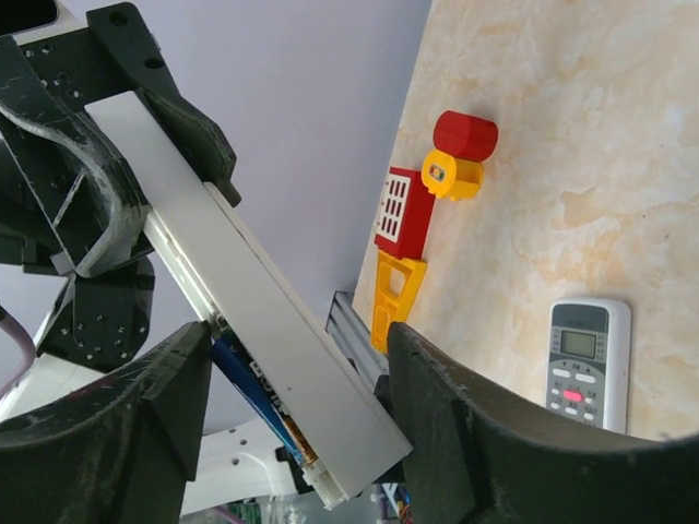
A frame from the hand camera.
Depth of point <192, 129> from the viewer?
[A] 14.2 cm [B] 6.8 cm
A
Point <387, 242> is how far from the camera?
[A] 119.5 cm [B] 256.3 cm [C] 55.7 cm [D] 26.0 cm
C
What distance is there between point <216, 106> and point <192, 129>?
[A] 23.3 cm [B] 50.6 cm
B
From the camera, how far is point <164, 346>?
[A] 4.5 cm [B] 18.0 cm [C] 7.1 cm [D] 11.3 cm
D
